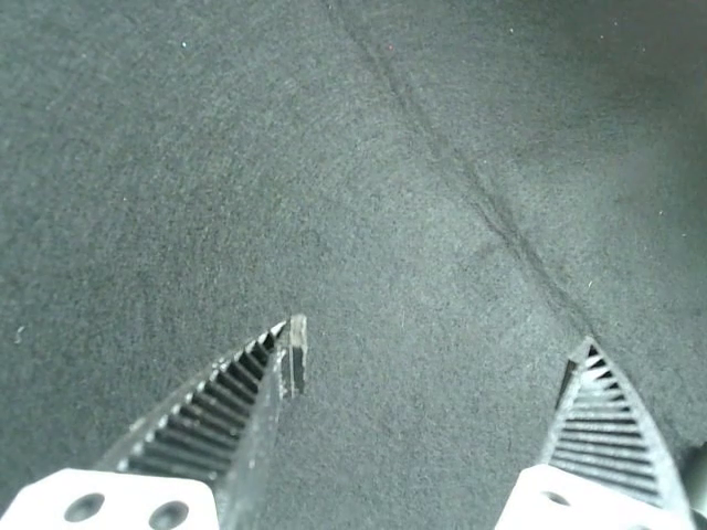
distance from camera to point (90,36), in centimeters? Roughly 18.4 centimeters
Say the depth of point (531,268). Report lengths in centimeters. Roughly 21.3 centimeters
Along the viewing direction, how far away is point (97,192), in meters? Roughly 0.168 meters
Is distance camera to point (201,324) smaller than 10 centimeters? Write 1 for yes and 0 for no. 0
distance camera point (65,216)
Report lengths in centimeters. Roughly 16.2 centimeters
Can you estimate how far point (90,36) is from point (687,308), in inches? Roughly 10.9 inches
